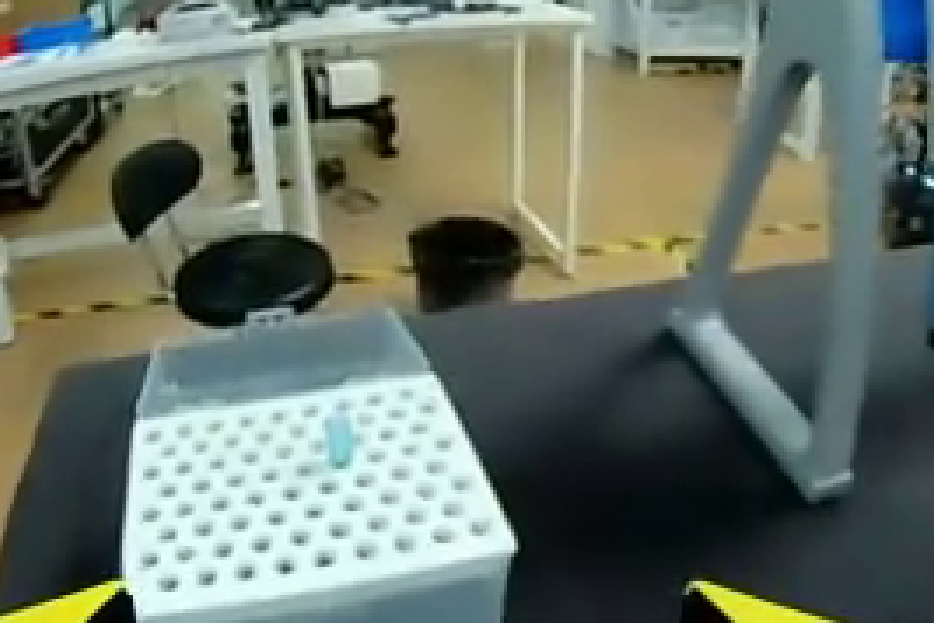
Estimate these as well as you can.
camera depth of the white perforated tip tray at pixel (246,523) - 24.6 centimetres
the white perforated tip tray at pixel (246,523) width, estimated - 12.9 centimetres
